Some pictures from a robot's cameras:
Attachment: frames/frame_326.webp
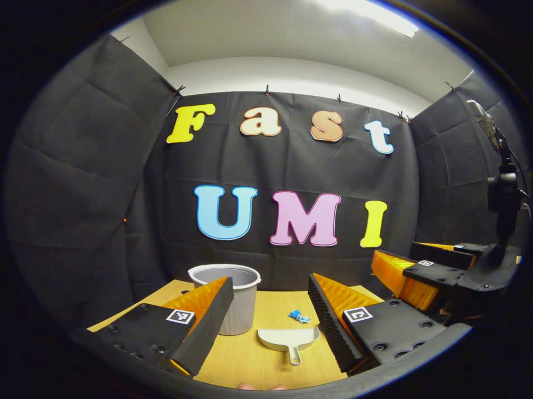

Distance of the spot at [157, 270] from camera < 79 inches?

Yes.

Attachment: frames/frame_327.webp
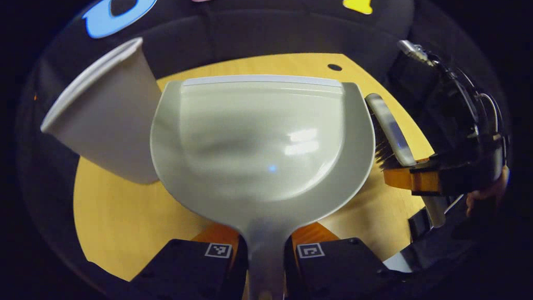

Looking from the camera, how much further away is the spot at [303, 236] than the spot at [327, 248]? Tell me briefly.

It's 0.9 inches farther away.

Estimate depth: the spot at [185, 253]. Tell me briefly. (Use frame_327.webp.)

2.5 inches or so.

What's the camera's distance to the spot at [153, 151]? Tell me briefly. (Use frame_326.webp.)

36.1 inches from the camera.

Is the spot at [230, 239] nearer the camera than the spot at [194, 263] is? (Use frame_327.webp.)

No.

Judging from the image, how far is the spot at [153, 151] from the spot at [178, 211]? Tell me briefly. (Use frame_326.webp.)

Just about 18.7 inches.

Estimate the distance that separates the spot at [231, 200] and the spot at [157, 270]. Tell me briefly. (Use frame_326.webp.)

I get 26.5 inches.

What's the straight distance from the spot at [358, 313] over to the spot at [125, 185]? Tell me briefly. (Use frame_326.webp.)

Around 39.5 inches.

